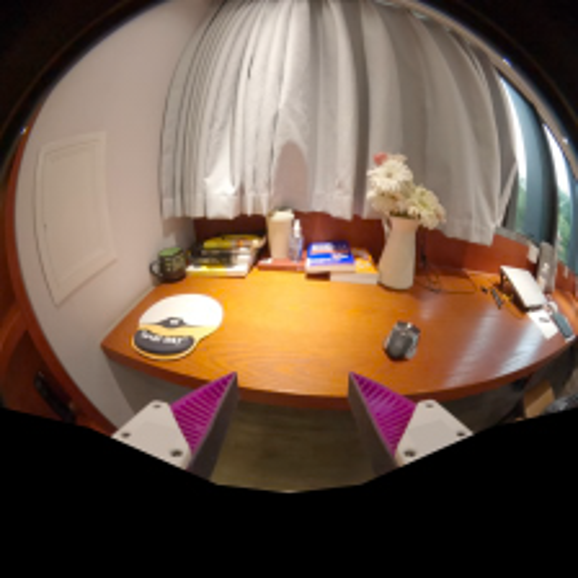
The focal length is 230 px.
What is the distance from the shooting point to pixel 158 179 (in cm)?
58.0

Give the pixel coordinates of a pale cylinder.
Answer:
(282,233)

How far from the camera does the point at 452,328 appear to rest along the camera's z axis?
46.1cm

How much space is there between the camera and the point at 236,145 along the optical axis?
1.722ft

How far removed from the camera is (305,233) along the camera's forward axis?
2.730 ft

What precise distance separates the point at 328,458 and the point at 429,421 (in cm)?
110.0

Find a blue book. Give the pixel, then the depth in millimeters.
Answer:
(331, 256), 704 millimeters

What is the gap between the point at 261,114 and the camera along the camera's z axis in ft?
1.620

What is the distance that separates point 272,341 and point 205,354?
5.53 inches

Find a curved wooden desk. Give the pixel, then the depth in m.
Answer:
(298, 336), 0.466 m

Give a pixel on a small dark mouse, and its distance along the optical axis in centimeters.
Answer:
[403,339], 39.6 centimeters

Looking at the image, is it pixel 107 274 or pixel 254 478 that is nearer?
pixel 107 274

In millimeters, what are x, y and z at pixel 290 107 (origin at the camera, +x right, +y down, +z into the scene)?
(2, -521, 491)

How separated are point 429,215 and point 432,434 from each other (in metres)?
0.554

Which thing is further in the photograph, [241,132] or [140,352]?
[241,132]

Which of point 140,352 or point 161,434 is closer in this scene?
point 161,434

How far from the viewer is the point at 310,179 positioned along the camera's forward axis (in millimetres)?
686

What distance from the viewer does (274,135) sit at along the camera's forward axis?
1.758ft

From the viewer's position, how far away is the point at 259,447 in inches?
35.85

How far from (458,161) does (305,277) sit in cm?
66.9

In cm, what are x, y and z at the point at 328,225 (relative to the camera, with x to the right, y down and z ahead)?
(14.6, -23.2, 80.8)
